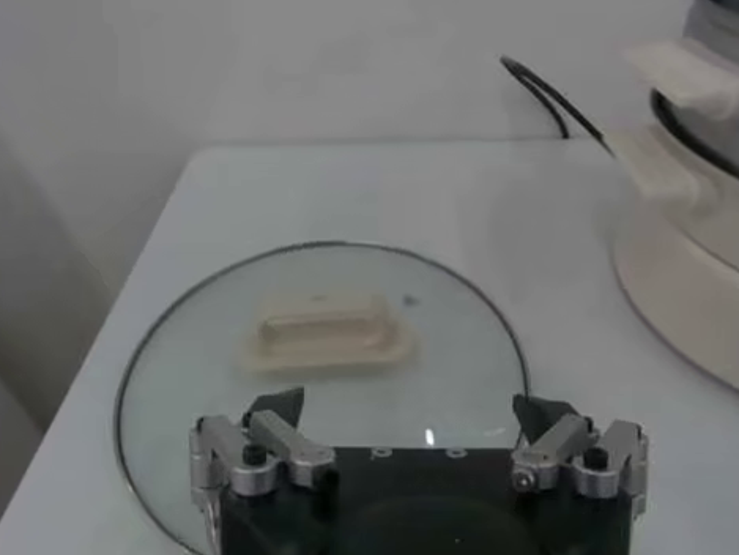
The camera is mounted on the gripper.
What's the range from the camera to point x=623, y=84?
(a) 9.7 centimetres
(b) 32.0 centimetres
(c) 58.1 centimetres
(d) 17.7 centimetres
(c) 58.1 centimetres
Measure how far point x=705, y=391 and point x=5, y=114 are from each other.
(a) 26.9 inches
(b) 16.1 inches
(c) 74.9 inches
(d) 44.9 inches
(a) 26.9 inches
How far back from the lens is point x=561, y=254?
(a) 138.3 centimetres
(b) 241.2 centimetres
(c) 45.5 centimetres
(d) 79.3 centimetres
(c) 45.5 centimetres
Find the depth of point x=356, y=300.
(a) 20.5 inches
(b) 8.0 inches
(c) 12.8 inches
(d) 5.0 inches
(c) 12.8 inches
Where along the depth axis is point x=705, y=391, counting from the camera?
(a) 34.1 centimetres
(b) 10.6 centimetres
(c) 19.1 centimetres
(a) 34.1 centimetres
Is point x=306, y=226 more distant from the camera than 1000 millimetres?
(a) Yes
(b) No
(b) No
